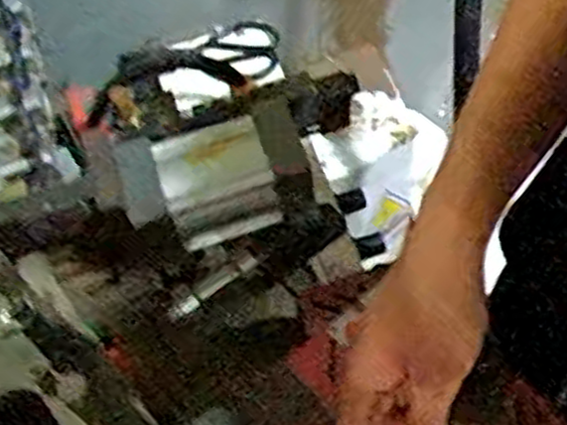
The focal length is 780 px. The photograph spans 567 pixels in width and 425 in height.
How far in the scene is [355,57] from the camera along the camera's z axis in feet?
3.642

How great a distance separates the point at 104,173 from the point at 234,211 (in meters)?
0.102

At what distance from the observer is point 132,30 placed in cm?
103.6

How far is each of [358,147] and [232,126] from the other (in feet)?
1.533

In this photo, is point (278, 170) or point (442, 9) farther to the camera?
point (442, 9)

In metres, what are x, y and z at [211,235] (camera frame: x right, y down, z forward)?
(-0.057, 0.019, 0.622)

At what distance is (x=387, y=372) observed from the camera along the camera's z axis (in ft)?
1.392

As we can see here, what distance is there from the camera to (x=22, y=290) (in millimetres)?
505

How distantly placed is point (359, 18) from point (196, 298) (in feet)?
1.911

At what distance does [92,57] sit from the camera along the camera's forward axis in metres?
1.016

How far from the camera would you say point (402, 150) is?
1.110 meters

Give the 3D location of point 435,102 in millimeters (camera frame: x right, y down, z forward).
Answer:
(246, -177, 1254)

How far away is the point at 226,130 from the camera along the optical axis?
61.3 cm

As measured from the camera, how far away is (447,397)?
42.2cm

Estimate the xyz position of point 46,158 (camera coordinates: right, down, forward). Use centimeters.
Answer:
(-22.9, -5.2, 76.1)

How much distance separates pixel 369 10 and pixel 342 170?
231 millimetres

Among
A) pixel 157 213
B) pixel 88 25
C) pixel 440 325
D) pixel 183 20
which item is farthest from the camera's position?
pixel 183 20

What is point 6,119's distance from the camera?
2.533 ft

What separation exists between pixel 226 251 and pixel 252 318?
77 millimetres

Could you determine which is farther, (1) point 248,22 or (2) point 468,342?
(1) point 248,22

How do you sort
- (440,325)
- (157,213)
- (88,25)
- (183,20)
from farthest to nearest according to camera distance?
(183,20) → (88,25) → (157,213) → (440,325)

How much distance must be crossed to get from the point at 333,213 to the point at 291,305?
0.090m

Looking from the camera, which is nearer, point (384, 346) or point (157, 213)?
point (384, 346)
